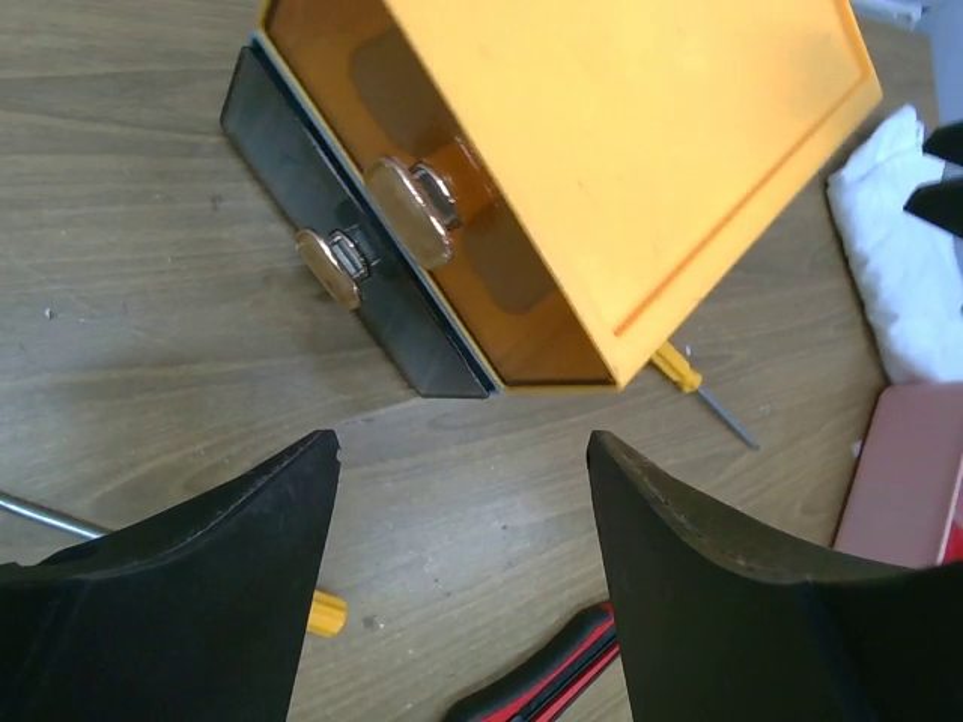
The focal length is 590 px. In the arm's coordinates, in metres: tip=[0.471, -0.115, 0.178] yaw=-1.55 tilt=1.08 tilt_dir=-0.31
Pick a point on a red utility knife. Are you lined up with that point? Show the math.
Red utility knife: at (536, 691)
Going straight down, the gripper lands at: (301, 437)
Offset right in the image ≈ 0.129 m
Offset up in the image ≈ -0.140 m
Image right, in the arm's axes = (cos(yaw), sin(yaw)) = (cos(-1.55), sin(-1.55)) = (0.021, -1.000)
Image up, in the arm's axes = (-sin(yaw), cos(yaw)) = (1.000, 0.021)
Move = offset right × image right + offset up × image up = 0.129 × (0.021, -1.000) + (-0.140) × (1.000, 0.021) = (-0.137, -0.132) m
Target = tip + move = (0.471, -0.115) + (-0.137, -0.132) = (0.334, -0.247) m
Length of the move = √((-0.137)² + (-0.132)²) = 0.190 m
Lined up (within 0.02 m)? 0.190 ≥ 0.02, so no
